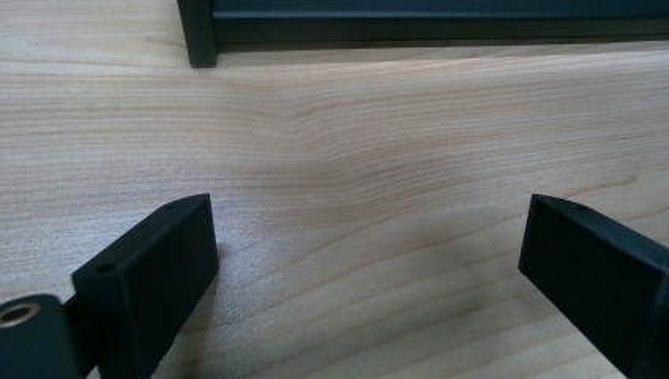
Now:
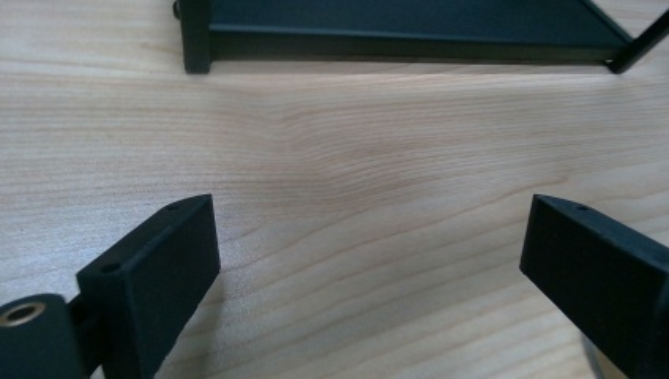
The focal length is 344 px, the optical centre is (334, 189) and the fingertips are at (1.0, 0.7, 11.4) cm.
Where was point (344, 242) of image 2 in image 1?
[359, 257]
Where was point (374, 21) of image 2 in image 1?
[400, 1]
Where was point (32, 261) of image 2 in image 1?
[15, 278]
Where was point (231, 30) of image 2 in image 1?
[237, 18]
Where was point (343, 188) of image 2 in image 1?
[361, 193]
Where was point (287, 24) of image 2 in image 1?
[300, 9]
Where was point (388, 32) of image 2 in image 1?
[416, 12]
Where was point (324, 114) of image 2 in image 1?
[342, 108]
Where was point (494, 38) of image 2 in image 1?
[543, 14]
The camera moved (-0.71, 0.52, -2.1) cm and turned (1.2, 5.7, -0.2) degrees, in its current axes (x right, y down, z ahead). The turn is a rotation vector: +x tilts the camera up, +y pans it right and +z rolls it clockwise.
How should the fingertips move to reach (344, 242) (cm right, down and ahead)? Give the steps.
Match in image 1: (359, 257)
Lens distortion: small
Corrected for the turn = (359, 257) rotated by (-1.2, -5.7, 0.2) degrees = (325, 264)
Shift in y = 264 - 242 = 22 px
Pixels from centre = 264 - 189 = 75 px
Depth = (focal length · move down - pixels from centre · move ahead) / shift = (344 · 0.52 - 75 · (-2.1)) / 22 = (178.88 - (-157.5)) / 22 = 336.38 / 22 = 15.3 cm
Right of the camera = (x - centre x) · depth / focal length = (344 - 334) · 15.3 / 344 = 0.4 cm
Down from the camera = (y - centre y) · depth / focal length = (242 - 189) · 15.3 / 344 = 2.4 cm
From the fingertips = (right, down, depth) - fingertips = (0.4, 2.4, 15.3) - (1.0, 0.7, 11.4) = (-0.6, 1.7, 3.9) cm
Between the fingers? no
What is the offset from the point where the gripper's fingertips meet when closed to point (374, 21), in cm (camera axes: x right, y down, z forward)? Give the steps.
Match in image 1: (400, 1)
Lens distortion: small
Corrected for the turn = (400, 1) rotated by (-1.2, -5.7, 0.2) degrees = (365, 13)
Shift in x = 365 - 374 = -9 px, too small to triangulate
Depth ≈ 21.3 cm
Right of the camera = (x - centre x) · depth / focal length = (374 - 334) · 21.3 / 344 = 2.5 cm
Down from the camera = (y - centre y) · depth / focal length = (21 - 189) · 21.3 / 344 = -10.4 cm
From the fingertips = (right, down, depth) - fingertips = (2.5, -10.4, 21.3) - (1.0, 0.7, 11.4) = (1.5, -11.1, 9.9) cm
Between the fingers? no
